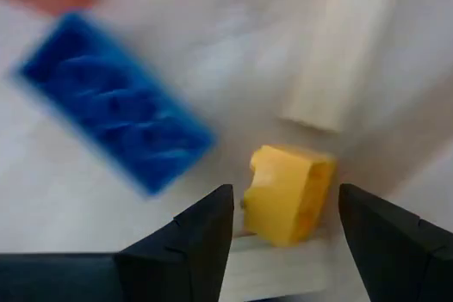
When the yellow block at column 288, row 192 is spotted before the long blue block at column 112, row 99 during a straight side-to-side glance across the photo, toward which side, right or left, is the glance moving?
left
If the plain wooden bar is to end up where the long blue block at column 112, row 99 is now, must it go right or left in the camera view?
left
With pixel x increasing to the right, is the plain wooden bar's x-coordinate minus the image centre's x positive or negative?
positive
